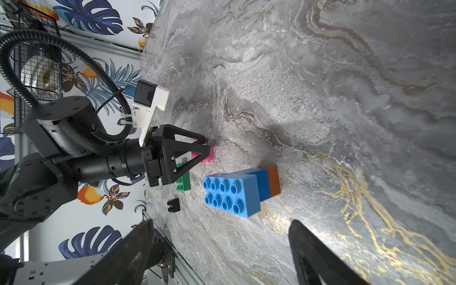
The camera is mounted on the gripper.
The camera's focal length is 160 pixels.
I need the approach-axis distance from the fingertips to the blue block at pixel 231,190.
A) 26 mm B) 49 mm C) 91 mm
B
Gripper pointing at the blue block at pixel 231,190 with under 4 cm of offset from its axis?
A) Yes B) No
A
